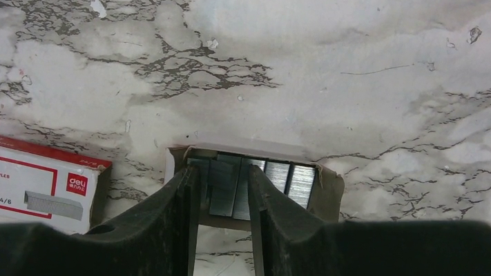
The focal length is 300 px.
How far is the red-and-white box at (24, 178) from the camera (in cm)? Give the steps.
Actual size ≈ 3.7 cm
Edges: (17, 217), (32, 144)
Size in the image = sqrt((32 - 17)^2 + (217 - 144)^2) = 75 px
Depth = focal length * actual size / size in the image = 300 * 3.7 / 75 = 14.8 cm
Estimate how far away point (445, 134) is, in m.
0.162
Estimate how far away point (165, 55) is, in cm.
14.5
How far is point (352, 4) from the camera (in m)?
0.143
